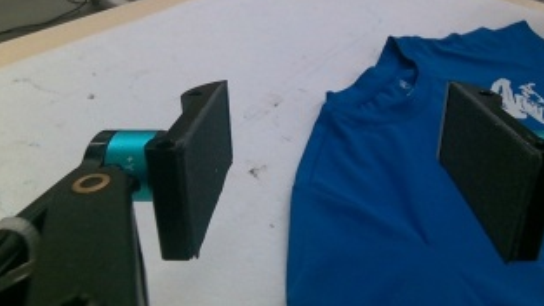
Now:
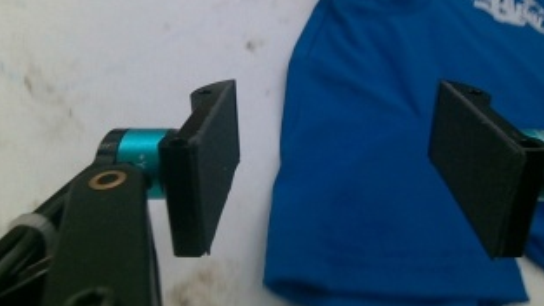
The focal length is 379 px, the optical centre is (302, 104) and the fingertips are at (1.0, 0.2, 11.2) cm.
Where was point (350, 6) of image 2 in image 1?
[349, 117]
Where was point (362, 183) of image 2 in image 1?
out of view
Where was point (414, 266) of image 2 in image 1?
out of view
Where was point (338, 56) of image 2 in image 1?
[340, 176]
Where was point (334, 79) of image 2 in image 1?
[338, 204]
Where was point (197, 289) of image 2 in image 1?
out of view
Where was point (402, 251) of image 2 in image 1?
out of view
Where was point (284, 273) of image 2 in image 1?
out of view
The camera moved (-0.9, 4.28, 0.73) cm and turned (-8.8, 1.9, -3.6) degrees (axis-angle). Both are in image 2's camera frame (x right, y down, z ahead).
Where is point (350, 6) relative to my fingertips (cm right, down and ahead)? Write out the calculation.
In image 1: (349, 117)
Lens distortion: small
Without the rotation = (349, 117) rotated by (8.8, -1.9, 3.6) degrees = (337, 61)
Parallax in y = 61 - 6 = 55 px
Pixels from centre = 61 - 104 = -43 px
Depth = (focal length * move down - pixels from centre * move ahead) / parallax = (379 * 4.28 - (-43) * 0.73) / 55 = (1622.12 - (-31.39)) / 55 = 1653.51 / 55 = 30.1 cm
Right of the camera = (x - centre x) * depth / focal length = (350 - 302) * 30.1 / 379 = 3.8 cm
Down from the camera = (y - centre y) * depth / focal length = (6 - 104) * 30.1 / 379 = -7.8 cm
Offset = (right, down, depth) - fingertips = (3.8, -7.8, 30.1) - (1.0, 0.2, 11.2) = (2.8, -8.0, 18.9) cm
Between the fingers? no
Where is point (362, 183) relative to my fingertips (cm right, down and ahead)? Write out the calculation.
In image 1: out of view, so can't triangulate
Estimated depth ≈ 19.5 cm
Right of the camera = (x - centre x) * depth / focal length = (362 - 302) * 19.5 / 379 = 3.1 cm
Down from the camera = (y - centre y) * depth / focal length = (183 - 104) * 19.5 / 379 = 4.1 cm
Offset = (right, down, depth) - fingertips = (3.1, 4.1, 19.5) - (1.0, 0.2, 11.2) = (2.1, 3.9, 8.3) cm
Between the fingers? no
